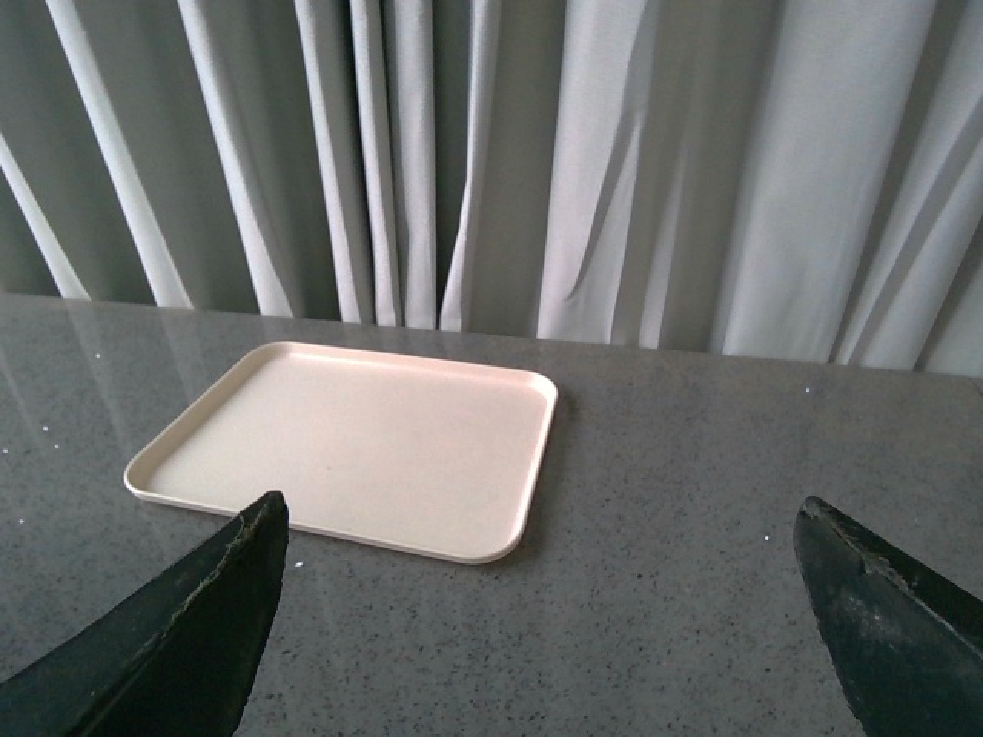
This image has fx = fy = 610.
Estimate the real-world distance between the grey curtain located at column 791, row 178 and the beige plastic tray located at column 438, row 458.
~37.4cm
